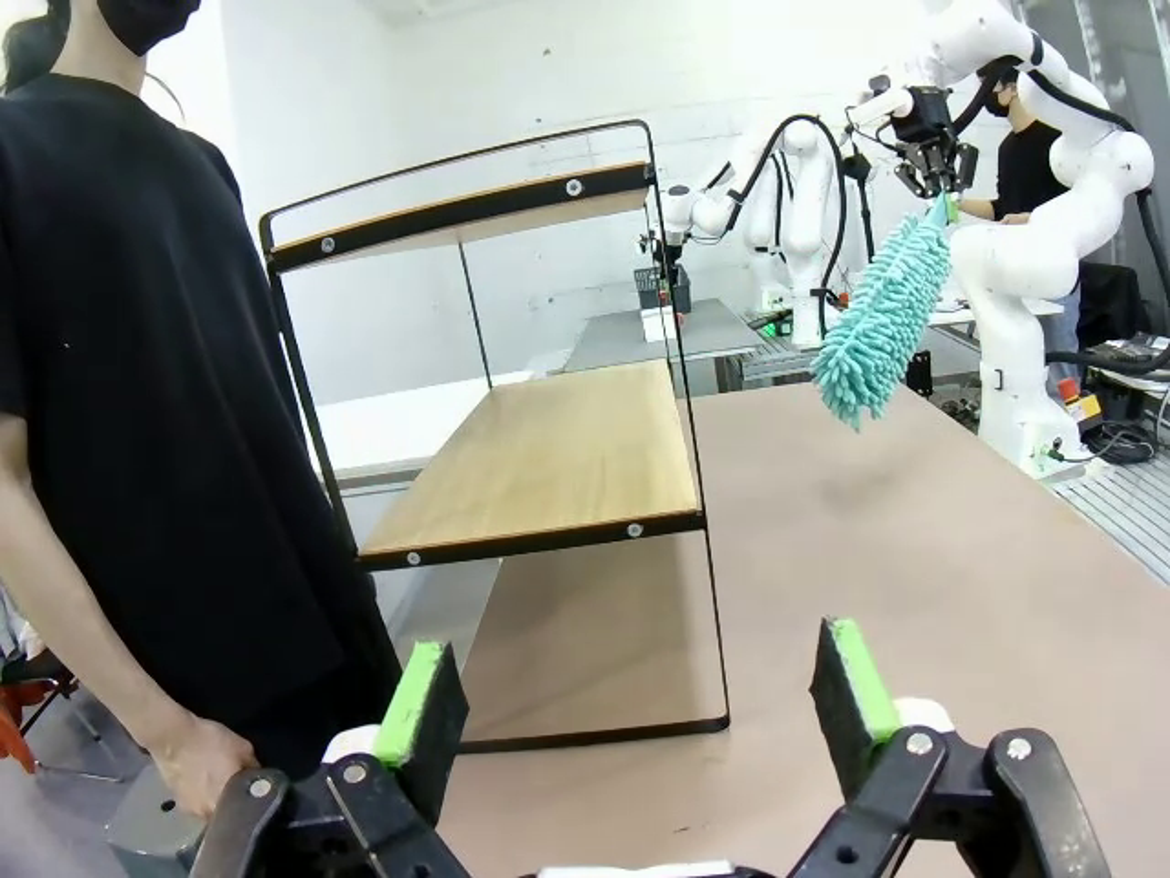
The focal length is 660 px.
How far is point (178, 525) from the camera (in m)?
0.46
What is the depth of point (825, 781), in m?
0.33
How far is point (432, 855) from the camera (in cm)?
7.9
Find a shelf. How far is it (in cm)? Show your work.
Location: (549, 449)
Endpoints: (415, 480), (685, 443)
Apparent size = √((685 - 415)² + (480 - 443)²) = 273 px
True size ≈ 19.1 cm
Distance = focal length · true size / apparent size = 660 · 19.1 / 273 = 46.2 cm
